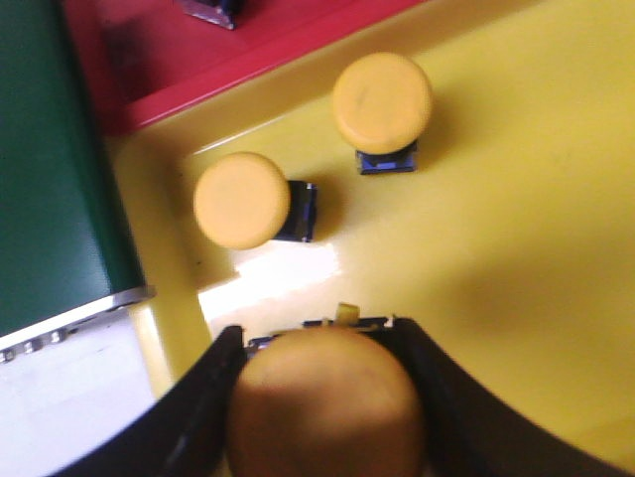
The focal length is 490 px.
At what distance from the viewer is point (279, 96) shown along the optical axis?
255 mm

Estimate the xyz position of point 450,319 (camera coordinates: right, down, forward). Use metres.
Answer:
(0.068, 0.046, 0.244)

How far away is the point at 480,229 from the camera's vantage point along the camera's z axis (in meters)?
0.245

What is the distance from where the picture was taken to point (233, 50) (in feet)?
0.897

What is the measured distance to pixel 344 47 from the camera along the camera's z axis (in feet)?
0.774

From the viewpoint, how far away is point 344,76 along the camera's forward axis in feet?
0.617

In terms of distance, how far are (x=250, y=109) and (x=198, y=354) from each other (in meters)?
0.132

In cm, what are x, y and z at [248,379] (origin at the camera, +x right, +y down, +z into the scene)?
(-1.2, 2.8, 8.9)

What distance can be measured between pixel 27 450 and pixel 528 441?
314 mm

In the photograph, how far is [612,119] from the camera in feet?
0.776

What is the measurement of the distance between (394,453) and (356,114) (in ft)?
0.429

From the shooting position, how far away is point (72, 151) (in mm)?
214

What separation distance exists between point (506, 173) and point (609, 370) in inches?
4.08

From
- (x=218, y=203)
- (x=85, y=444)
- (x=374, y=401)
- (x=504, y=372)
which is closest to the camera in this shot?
(x=374, y=401)

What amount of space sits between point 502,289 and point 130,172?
194mm

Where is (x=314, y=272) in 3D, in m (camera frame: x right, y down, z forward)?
(0.000, 0.024, 0.259)

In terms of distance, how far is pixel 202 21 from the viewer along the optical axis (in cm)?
27.8

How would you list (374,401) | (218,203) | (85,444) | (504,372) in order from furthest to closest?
(85,444) > (504,372) > (218,203) > (374,401)

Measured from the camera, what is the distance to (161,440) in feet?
0.229

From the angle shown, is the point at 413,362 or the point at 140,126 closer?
the point at 413,362

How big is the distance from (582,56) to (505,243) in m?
0.099

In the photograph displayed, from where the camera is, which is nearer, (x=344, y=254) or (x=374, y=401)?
(x=374, y=401)

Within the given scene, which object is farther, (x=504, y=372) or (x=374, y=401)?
(x=504, y=372)
